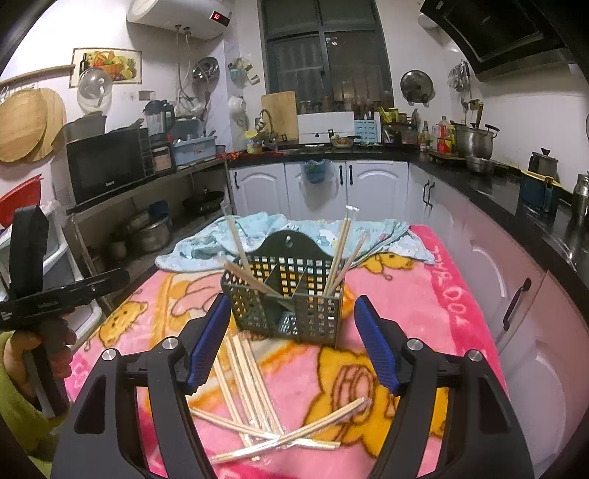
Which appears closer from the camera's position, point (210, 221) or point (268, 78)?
point (210, 221)

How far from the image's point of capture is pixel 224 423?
206 millimetres

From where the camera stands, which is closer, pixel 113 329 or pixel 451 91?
pixel 113 329

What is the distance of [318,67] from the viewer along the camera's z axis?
1651 mm

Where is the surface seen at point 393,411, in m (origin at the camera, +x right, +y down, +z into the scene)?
(0.128, 0.214, 0.206)

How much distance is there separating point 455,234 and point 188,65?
84.37 inches

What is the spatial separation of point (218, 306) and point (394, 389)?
8.9cm

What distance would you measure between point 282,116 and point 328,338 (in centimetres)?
192.9

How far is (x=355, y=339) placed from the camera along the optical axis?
1.075 feet

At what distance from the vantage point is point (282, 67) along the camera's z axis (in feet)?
5.724

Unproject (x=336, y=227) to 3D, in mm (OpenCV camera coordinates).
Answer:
(139, -45, 704)

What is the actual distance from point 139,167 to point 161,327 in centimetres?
82.1

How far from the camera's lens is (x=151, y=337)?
351mm

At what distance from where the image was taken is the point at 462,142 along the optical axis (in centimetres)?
79.9

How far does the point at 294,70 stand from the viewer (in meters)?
1.735

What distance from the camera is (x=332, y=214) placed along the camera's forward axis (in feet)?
5.051
